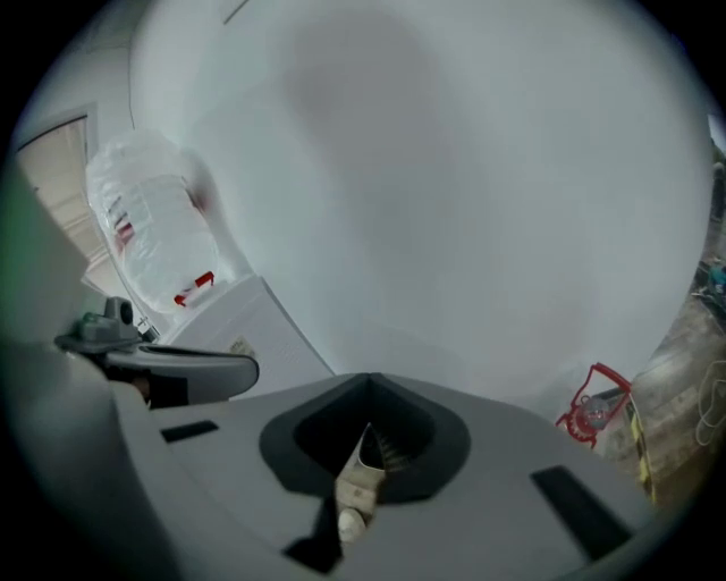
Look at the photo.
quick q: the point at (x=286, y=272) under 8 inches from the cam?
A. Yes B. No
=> B
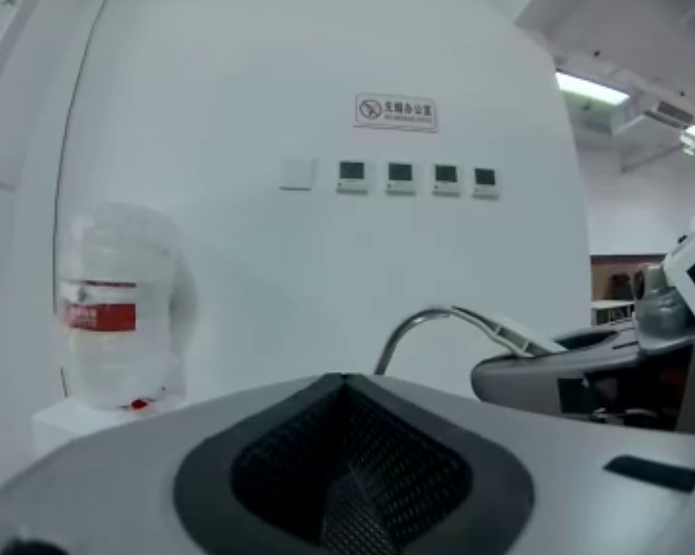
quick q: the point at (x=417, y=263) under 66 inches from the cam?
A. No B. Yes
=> B
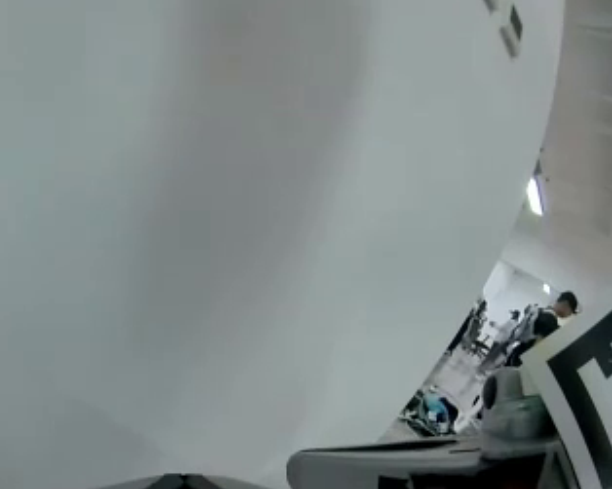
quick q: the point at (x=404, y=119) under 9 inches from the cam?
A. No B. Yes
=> A
